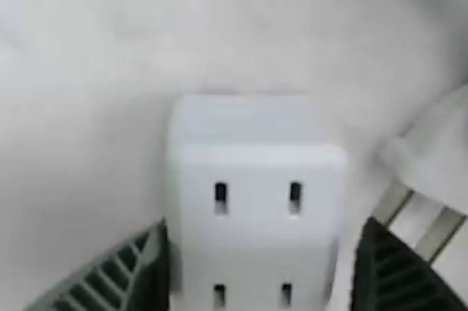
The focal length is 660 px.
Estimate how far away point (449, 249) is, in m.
0.15
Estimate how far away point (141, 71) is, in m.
0.12
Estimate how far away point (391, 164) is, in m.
0.13
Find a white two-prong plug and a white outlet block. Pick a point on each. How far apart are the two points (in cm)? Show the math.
White two-prong plug: pixel (458, 153), depth ≈ 12.3 cm
White outlet block: pixel (255, 199), depth ≈ 10.8 cm
Difference across the image ≈ 4.0 cm
Depth difference = 12.3 - 10.8 = 1.5 cm
Distance = √(difference across the image² + depth difference²) = √(4.0² + 1.5²) = 4.3 cm
